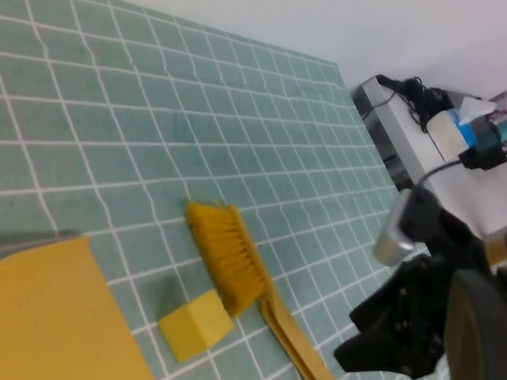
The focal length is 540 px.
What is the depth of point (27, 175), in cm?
38.6
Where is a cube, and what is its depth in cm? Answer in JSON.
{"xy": [196, 325], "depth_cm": 38.8}
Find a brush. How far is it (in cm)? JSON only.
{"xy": [223, 252], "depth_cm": 48.1}
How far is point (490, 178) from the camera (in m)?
1.462
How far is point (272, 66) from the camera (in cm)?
78.3
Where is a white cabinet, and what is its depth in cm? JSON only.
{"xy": [486, 196], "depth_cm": 133.8}
